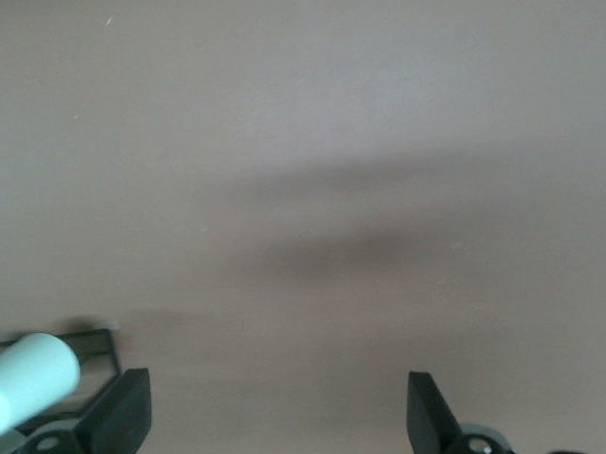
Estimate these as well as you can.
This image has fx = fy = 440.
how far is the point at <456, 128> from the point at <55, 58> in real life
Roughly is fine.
44 centimeters

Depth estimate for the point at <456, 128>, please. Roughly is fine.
46 centimeters

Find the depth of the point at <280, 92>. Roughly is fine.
47 centimeters

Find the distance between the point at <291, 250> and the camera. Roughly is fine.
50 centimeters

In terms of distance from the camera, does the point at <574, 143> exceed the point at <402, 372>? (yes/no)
No

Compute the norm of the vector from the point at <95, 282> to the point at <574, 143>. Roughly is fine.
56 centimeters

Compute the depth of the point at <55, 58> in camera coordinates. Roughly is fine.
48 centimeters

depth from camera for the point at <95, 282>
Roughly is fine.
53 centimeters

